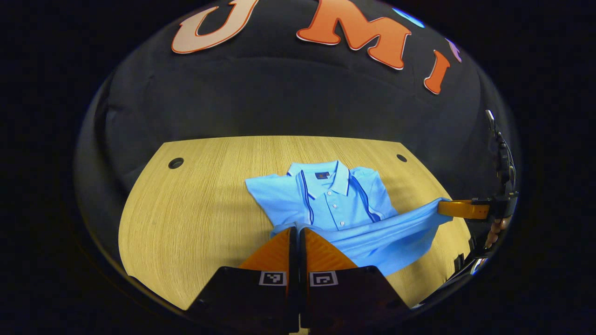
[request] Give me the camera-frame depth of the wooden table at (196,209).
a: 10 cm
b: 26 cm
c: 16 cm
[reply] b
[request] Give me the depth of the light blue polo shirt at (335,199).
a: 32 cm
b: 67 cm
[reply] a
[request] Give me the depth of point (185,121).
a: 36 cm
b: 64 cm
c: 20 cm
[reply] a
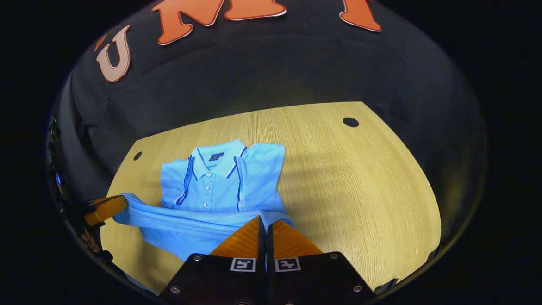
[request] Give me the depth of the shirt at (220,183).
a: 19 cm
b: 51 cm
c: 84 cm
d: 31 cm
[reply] d
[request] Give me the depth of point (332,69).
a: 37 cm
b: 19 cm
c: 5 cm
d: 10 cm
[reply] a
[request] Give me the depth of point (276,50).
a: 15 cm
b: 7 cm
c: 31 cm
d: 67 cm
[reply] c
